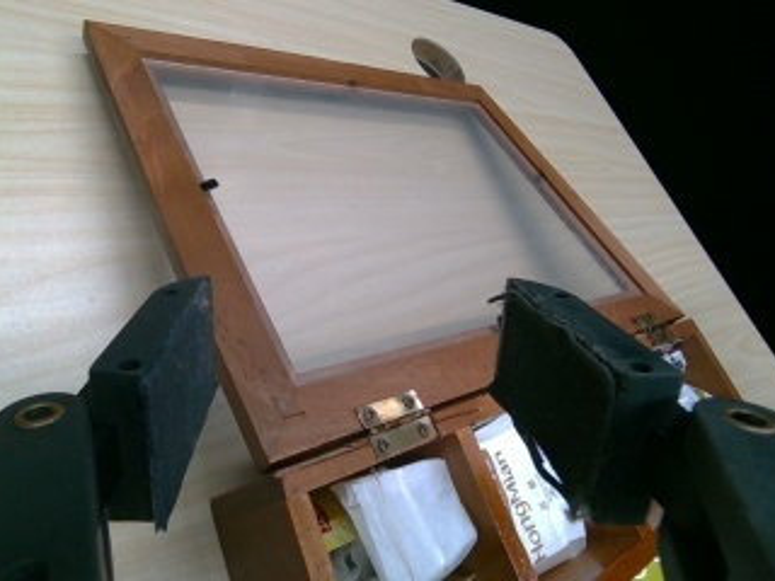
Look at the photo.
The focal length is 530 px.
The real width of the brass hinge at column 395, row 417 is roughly 15 mm.
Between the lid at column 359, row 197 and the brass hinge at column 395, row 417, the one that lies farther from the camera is the lid.
